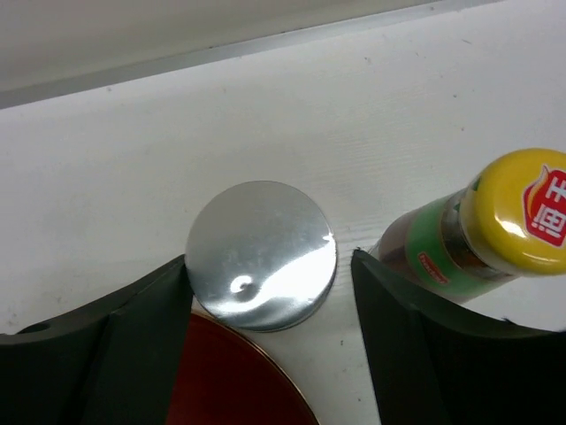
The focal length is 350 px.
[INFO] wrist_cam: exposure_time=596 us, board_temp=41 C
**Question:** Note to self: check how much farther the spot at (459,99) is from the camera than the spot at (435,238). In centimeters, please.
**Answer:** 17.5 centimeters

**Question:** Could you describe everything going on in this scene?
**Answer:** Two black gripper fingers reach in from the bottom over a pale surface, with a round, shiny silver top between them. To the right is a bottle with a yellow cap carrying a red emblem. Part of a dark red rounded item with a thin rim shows at the bottom.

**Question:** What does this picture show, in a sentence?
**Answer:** A robot gripper is poised around a round silver-topped item on a pale surface, beside a yellow-capped bottle and a dark red rounded item.

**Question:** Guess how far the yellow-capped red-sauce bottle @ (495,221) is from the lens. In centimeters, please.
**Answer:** 8.7 centimeters

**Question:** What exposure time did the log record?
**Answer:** 596 us

